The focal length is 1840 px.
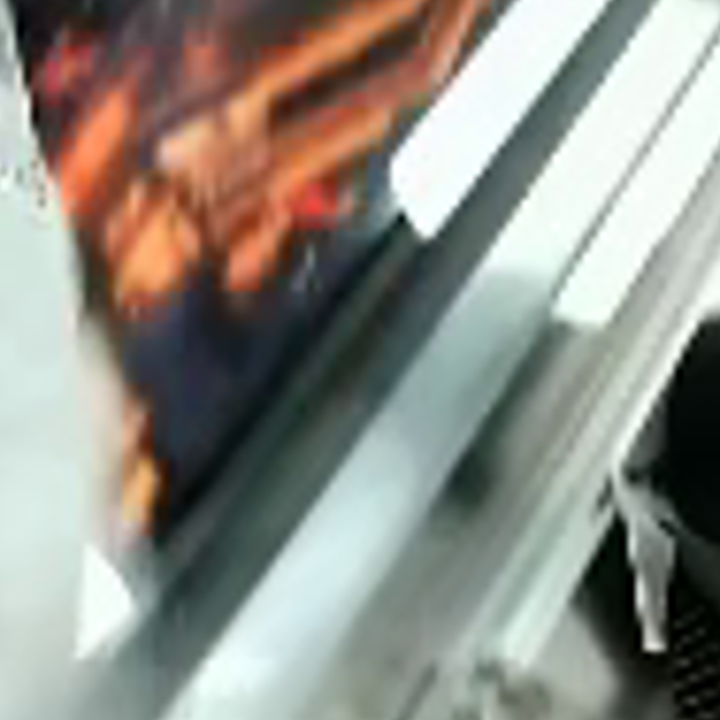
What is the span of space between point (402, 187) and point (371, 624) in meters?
0.143

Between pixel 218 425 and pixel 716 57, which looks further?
pixel 716 57

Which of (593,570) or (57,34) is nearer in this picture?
(57,34)

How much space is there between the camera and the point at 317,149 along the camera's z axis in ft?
1.871

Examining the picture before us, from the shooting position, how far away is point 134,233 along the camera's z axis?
1.662 ft

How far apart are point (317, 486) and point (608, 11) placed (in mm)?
242

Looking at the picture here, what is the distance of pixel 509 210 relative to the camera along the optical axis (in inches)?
25.77

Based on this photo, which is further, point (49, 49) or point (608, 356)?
point (608, 356)

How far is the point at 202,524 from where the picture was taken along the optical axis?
1.762 feet

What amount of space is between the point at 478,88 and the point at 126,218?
180 millimetres

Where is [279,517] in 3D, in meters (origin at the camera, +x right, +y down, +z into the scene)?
(-0.025, 0.048, 0.561)

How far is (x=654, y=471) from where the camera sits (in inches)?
27.63

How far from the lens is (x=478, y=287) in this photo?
0.636m

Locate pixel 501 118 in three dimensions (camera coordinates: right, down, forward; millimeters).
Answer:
(50, -85, 651)

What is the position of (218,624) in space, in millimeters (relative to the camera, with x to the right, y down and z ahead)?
(-42, 78, 541)

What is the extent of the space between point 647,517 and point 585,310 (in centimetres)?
8.1

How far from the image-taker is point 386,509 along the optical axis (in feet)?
1.966

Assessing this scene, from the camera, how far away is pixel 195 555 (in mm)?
535

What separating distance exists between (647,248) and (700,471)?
95 mm

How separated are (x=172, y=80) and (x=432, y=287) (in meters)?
0.140

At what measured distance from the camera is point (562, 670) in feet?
2.274
